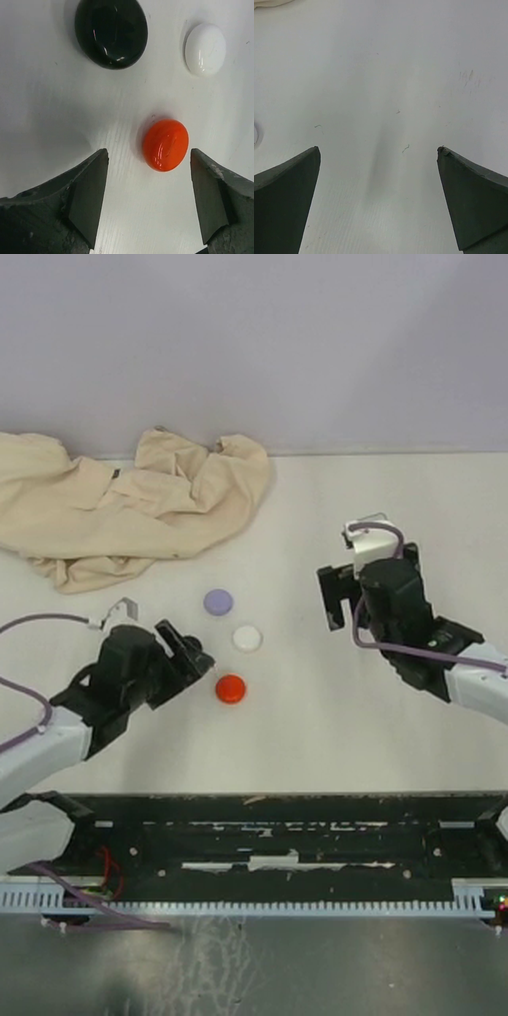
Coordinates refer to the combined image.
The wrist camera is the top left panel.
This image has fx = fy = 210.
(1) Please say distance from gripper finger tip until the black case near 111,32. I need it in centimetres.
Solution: 8.3
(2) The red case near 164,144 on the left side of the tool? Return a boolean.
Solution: False
